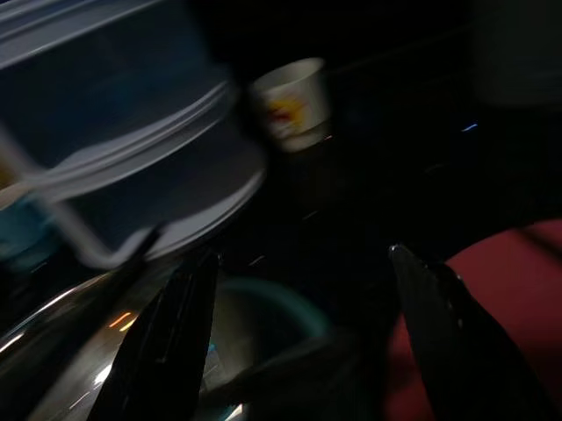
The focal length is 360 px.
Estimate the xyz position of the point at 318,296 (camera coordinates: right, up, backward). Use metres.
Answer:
(0.024, -0.061, -0.248)

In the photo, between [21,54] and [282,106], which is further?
[282,106]

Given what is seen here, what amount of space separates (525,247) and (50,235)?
1.585ft

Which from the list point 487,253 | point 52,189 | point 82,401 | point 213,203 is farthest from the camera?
point 213,203

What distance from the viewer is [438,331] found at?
80 millimetres

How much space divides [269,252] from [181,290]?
226 mm

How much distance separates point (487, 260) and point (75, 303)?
0.24m

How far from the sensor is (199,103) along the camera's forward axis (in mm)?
315

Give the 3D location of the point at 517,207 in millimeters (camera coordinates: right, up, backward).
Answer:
(167, 1, -254)

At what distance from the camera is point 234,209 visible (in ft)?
1.18

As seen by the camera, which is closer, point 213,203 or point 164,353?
point 164,353

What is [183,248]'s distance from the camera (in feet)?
1.11

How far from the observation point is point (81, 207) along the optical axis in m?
0.33

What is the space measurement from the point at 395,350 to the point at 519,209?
0.14 m

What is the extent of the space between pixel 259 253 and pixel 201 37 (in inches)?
10.10

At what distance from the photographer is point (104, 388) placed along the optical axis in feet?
0.21

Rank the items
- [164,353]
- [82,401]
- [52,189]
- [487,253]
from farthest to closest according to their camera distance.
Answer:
[52,189] > [487,253] > [82,401] > [164,353]

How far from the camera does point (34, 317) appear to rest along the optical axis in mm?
211

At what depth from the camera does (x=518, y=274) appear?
0.652 ft

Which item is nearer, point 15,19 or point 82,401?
point 82,401

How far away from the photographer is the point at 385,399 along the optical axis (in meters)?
0.17

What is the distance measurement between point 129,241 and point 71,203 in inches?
2.61

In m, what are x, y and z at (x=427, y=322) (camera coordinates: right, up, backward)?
(0.034, -0.027, -0.085)
